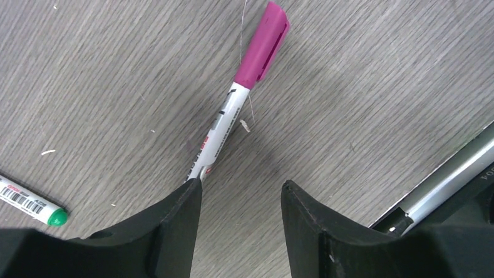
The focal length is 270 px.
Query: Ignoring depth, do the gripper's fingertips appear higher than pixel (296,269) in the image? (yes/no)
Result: yes
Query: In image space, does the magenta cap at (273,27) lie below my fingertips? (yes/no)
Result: no
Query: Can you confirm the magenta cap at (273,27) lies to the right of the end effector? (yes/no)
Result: yes
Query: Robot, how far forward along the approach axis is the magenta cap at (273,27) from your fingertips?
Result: 0.051 m
